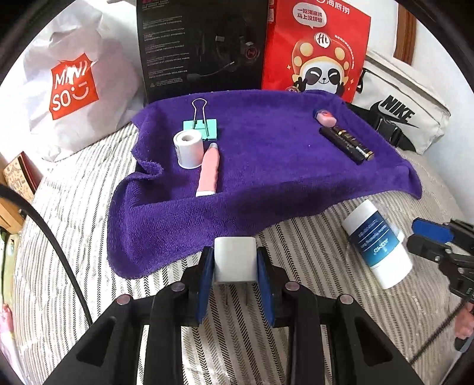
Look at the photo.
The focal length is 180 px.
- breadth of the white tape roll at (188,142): 0.027 m.
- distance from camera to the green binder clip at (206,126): 0.201 m.
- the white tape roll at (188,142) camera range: 0.159 m.
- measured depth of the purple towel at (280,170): 0.182 m.
